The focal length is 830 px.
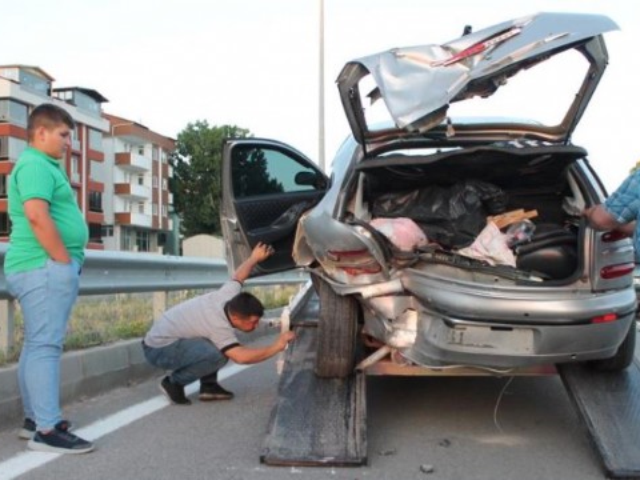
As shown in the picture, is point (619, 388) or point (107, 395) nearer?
point (619, 388)

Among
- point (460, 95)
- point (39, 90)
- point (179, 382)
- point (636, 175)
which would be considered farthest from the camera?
point (39, 90)

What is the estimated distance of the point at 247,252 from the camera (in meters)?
6.52

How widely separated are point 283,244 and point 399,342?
2161mm

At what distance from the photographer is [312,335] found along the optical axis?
5919 millimetres

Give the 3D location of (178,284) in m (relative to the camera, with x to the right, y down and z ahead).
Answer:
(-1.45, 0.45, 8.43)

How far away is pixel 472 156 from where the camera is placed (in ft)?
15.3

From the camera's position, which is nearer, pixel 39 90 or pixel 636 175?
pixel 636 175

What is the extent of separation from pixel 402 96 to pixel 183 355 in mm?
2369

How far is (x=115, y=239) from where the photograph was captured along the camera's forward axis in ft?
245

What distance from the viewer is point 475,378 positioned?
6.60 meters

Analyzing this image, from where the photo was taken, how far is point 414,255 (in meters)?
4.53

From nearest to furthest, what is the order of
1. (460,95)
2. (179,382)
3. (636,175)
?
(636,175)
(460,95)
(179,382)

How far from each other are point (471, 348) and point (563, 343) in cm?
47

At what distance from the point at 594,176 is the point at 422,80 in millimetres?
1298

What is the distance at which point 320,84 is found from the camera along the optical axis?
2281 centimetres

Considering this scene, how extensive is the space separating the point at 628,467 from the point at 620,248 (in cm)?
119

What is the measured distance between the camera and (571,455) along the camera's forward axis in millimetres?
4554

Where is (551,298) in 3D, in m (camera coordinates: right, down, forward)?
(1.18, 0.30, 4.31)

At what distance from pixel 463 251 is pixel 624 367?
138cm

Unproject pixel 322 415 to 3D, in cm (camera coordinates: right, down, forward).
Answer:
(1, 99, 469)

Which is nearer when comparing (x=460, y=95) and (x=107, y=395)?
(x=460, y=95)

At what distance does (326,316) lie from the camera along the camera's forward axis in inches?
197
